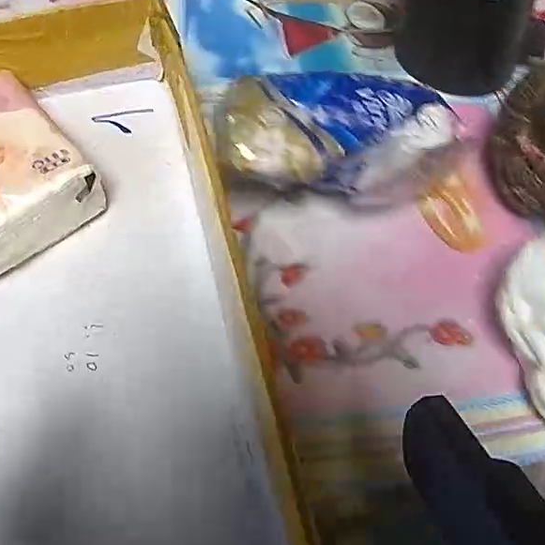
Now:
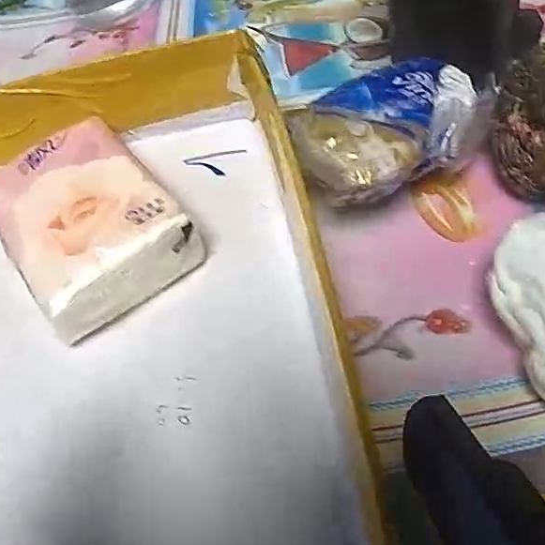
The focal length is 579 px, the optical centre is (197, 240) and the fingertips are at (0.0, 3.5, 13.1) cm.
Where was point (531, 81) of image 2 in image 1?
[539, 101]
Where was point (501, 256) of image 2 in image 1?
[514, 277]
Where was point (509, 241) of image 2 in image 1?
[522, 262]
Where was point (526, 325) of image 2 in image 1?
[534, 347]
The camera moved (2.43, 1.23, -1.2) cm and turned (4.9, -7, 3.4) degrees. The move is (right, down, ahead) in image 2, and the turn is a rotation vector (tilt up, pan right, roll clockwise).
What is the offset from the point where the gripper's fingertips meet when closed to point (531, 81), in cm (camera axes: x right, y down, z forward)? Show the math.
Match in image 1: (539, 101)
Lens distortion: too large to triangulate
Depth ≈ 15.7 cm
Right of the camera ≈ 10.6 cm
Down from the camera ≈ -5.1 cm
From the fingertips = (right, down, depth) − fingertips = (10.6, -5.1, 15.7) − (0.0, 3.5, 13.1) = (10.6, -8.6, 2.6) cm
If I closed now, would that point be between the fingertips? no
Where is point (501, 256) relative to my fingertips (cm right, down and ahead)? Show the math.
Match in image 1: (514, 277)
Lens distortion: too large to triangulate
Depth ≈ 15.1 cm
Right of the camera ≈ 8.8 cm
Down from the camera ≈ 0.5 cm
From the fingertips = (right, down, depth) − fingertips = (8.8, 0.5, 15.1) − (0.0, 3.5, 13.1) = (8.8, -3.0, 2.0) cm
If I closed now, would that point be between the fingertips? no
